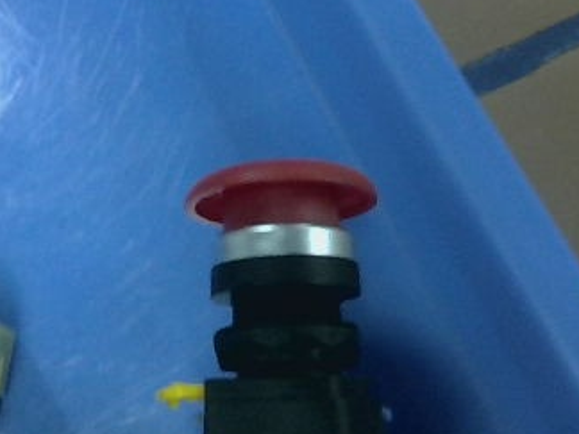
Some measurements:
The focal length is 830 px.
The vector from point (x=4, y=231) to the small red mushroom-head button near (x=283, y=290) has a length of 9cm.
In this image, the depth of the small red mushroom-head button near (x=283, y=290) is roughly 15cm.
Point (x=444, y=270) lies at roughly 20cm from the camera.
